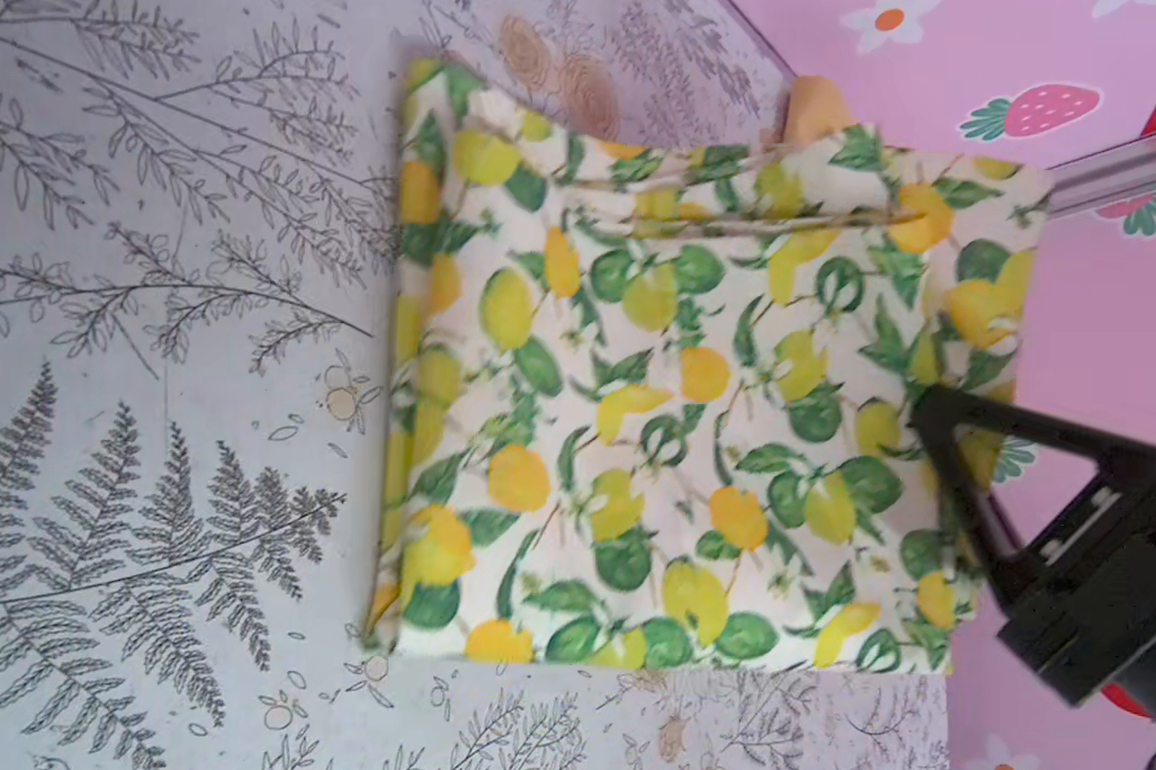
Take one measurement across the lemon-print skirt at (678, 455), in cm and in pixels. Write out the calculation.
True span ≈ 19.2 cm
Endpoints: (646, 668), (726, 145)
Span in pixels = √((726 - 646)² + (668 - 145)²) = 529 px
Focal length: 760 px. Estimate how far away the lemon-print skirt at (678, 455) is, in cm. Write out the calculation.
Distance = focal length · true span / span in pixels = 760 · 19.2 / 529 = 27.6 cm
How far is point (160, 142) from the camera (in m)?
0.205
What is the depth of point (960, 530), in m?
0.281
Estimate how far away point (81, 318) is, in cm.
18.8
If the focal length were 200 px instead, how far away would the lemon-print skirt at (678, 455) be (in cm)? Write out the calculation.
Distance = focal length · true span / span in pixels = 200 · 19.2 / 529 = 7.3 cm
